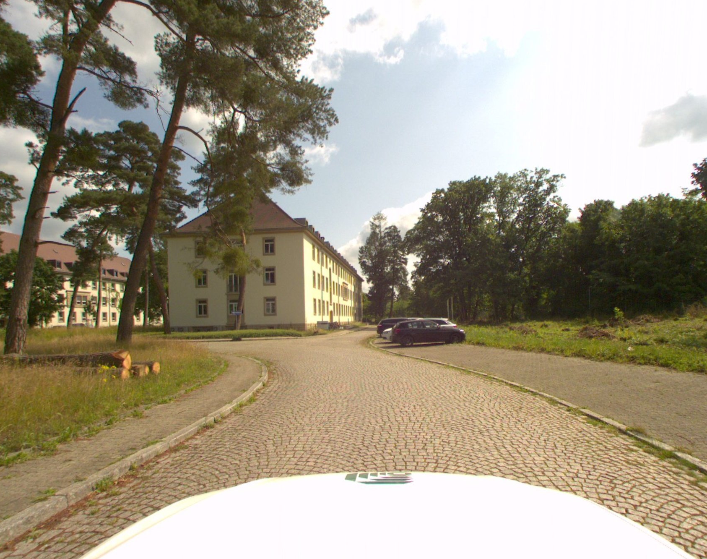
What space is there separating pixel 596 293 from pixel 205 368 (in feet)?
206

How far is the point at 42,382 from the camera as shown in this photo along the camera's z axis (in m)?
7.39

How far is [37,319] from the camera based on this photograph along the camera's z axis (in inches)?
2984

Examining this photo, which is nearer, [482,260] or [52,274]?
[482,260]

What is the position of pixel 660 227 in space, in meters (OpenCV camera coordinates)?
(36.57, -6.00, 47.46)

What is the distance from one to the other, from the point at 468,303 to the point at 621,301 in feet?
72.0

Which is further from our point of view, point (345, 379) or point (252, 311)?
point (252, 311)

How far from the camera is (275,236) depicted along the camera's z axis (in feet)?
161

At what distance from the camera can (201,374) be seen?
10.5 metres

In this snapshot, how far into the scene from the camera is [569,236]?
6377 cm

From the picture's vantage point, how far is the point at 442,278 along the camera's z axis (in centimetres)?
6993

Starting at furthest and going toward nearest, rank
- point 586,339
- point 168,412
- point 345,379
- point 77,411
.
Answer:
point 586,339
point 345,379
point 168,412
point 77,411

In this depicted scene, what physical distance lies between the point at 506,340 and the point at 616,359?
7.95 metres

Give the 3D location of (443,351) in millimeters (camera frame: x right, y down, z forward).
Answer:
(4215, 3310, 18419)

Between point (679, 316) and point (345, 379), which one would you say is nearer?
point (345, 379)

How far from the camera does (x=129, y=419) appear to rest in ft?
20.8

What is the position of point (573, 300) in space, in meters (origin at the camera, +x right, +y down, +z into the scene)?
(37.57, 3.54, 67.37)

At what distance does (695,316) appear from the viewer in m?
38.4

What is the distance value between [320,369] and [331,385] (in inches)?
143

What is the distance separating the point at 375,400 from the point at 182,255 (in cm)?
4792

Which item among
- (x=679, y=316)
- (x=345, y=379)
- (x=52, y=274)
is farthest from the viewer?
(x=52, y=274)

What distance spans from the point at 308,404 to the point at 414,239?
213 ft

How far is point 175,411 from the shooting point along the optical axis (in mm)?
6788
